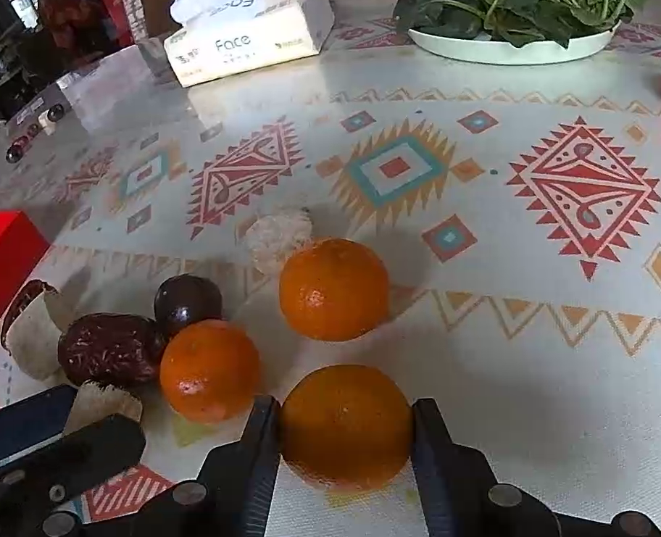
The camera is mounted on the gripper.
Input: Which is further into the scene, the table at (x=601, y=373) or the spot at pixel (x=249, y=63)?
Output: The spot at pixel (x=249, y=63), it's more distant.
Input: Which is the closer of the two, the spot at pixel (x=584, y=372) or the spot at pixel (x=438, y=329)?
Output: The spot at pixel (x=584, y=372) is closer.
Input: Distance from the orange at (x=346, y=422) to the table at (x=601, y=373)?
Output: Just about 3.3 in.
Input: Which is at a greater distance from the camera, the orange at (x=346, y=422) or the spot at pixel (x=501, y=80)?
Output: The spot at pixel (x=501, y=80), I'd say.
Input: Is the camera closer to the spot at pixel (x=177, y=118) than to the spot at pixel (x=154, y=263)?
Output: no
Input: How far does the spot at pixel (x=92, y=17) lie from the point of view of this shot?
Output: Depth: 111.8 in.
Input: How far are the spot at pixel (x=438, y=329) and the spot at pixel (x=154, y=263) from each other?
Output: They're about 5.9 in apart.
